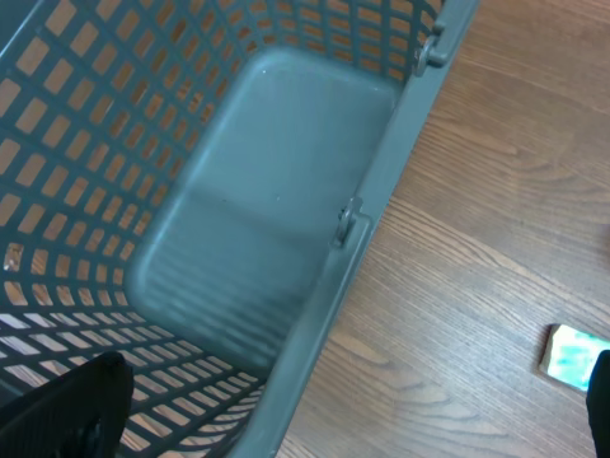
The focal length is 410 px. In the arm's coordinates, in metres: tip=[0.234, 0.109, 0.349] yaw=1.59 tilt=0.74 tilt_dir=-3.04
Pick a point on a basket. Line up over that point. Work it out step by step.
Basket: at (322, 293)
Going straight down, the gripper lands at: (373, 355)
Error right in the image ≈ -0.017 m
Error up in the image ≈ 0.030 m
Image right, in the arm's axes = (cos(yaw), sin(yaw)) = (cos(1.59), sin(1.59)) = (-0.019, 1.000)
Image up, in the arm's axes = (-sin(yaw), cos(yaw)) = (-1.000, -0.019)
Move = error right × image right + error up × image up = -0.017 × (-0.019, 1.000) + 0.030 × (-1.000, -0.019) = (-0.030, -0.018) m
Target = tip + move = (0.234, 0.109) + (-0.030, -0.018) = (0.204, 0.091) m
Distance to move = √((-0.030)² + (-0.018)²) = 0.035 m
Lined up before moving (within 0.02 m)? 0.035 ≥ 0.02, so no
